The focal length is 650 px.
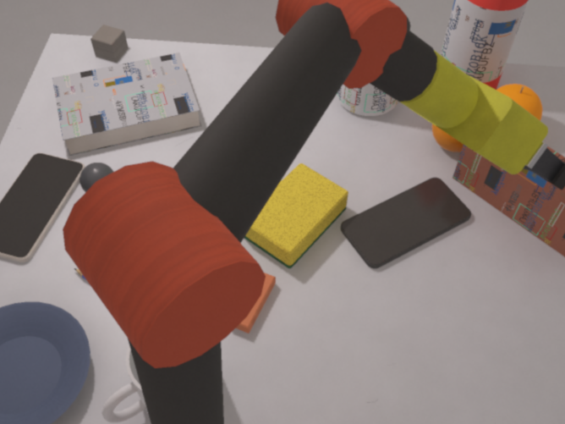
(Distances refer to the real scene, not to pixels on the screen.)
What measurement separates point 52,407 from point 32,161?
0.333 meters

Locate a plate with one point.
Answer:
(18,371)

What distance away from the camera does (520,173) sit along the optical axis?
0.731m

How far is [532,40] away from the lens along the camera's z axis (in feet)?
7.001

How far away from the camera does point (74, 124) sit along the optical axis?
836 mm

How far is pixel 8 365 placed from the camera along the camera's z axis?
0.671 metres

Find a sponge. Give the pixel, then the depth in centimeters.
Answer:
(297,215), 74.7 centimeters

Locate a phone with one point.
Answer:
(29, 207)

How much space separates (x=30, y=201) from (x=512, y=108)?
23.07 inches

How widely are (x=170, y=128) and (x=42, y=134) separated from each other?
0.556 ft

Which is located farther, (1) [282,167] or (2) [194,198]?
(1) [282,167]

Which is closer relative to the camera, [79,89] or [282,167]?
[282,167]

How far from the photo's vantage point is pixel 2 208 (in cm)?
78.4

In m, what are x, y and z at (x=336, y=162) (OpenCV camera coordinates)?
(0.070, -0.064, 0.839)

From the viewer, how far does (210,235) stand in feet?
0.761

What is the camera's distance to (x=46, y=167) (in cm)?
82.3

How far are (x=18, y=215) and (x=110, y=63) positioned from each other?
0.288 m

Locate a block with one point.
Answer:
(109, 43)

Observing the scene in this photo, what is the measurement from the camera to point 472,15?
798 millimetres

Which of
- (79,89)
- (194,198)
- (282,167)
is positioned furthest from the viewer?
(79,89)

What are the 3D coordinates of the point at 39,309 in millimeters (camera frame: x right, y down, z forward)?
(-259, 104, 693)
